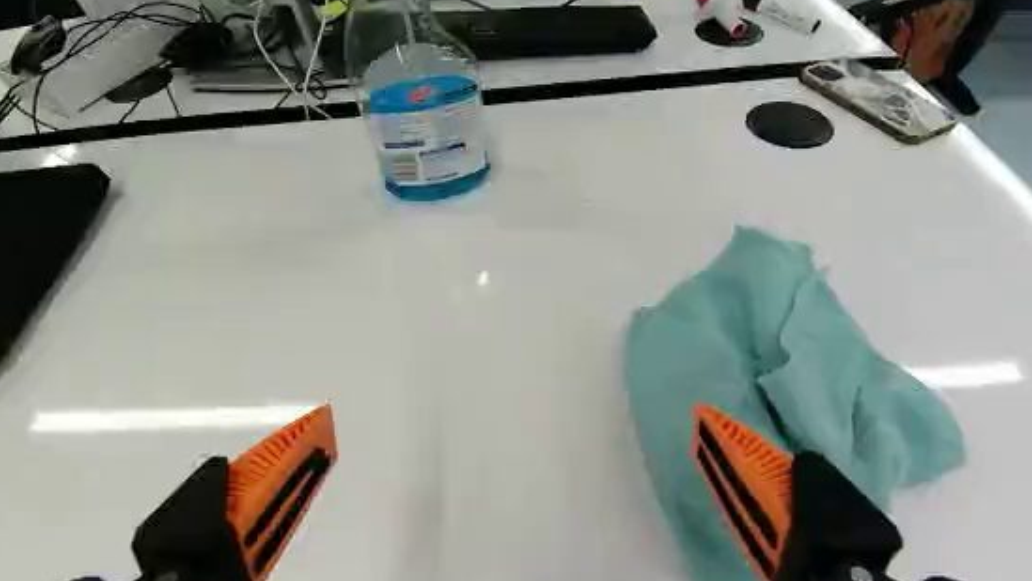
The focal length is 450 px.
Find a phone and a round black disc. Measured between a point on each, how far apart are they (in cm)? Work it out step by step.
Phone: pixel (882, 98), depth ≈ 50.1 cm
Round black disc: pixel (790, 125), depth ≈ 49.4 cm
Difference across the image ≈ 11.7 cm
Depth difference = 50.1 - 49.4 = 0.7 cm
Total distance = √(difference across the image² + depth difference²) = √(11.7² + 0.7²) = 11.7 cm
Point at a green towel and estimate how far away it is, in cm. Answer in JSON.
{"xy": [756, 360], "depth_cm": 28.9}
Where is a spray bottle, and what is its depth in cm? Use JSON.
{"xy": [425, 132], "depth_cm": 39.6}
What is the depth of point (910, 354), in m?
0.324
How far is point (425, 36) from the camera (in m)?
0.351
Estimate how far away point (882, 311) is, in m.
0.348
